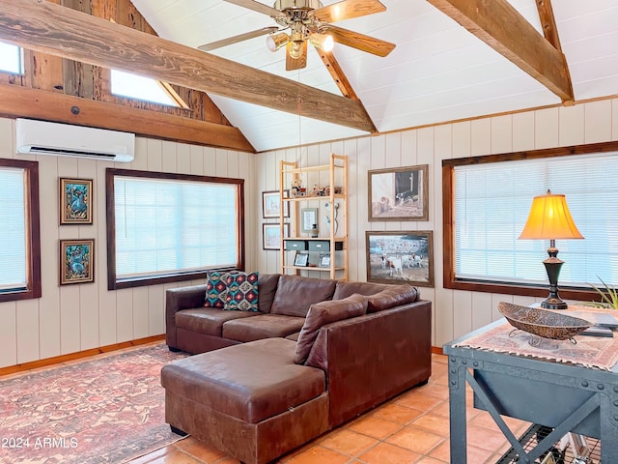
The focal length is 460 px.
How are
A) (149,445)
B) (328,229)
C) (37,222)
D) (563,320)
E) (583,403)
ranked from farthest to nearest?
(328,229)
(37,222)
(149,445)
(563,320)
(583,403)

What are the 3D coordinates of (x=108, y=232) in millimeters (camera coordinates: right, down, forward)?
(-2208, 5, 5055)

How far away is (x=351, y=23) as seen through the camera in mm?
4176

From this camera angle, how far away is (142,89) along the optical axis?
5480 millimetres

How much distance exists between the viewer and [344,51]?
4516 mm

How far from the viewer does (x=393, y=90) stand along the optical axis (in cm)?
472

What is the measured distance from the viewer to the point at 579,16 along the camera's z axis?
3391 millimetres

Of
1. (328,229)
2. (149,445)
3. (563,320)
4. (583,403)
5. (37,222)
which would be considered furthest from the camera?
(328,229)

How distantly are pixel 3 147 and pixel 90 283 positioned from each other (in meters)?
1.57

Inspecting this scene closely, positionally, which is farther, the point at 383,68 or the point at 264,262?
the point at 264,262

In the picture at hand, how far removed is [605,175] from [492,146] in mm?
1001

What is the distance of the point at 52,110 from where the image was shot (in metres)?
4.57

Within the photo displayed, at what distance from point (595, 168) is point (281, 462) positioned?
3.50 metres

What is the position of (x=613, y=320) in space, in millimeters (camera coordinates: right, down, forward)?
(1582, 459, 2381)

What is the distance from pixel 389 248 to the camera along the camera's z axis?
5250 millimetres

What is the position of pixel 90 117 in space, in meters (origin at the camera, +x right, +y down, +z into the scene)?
(-2.31, -1.21, 4.85)

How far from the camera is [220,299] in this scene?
16.9 feet

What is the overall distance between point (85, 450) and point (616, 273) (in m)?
4.25

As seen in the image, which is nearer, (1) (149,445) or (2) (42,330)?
(1) (149,445)

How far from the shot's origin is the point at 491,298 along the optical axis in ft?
14.8

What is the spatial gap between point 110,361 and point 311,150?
11.3 ft

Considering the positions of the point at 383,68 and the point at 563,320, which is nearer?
the point at 563,320

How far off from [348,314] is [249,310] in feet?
6.95
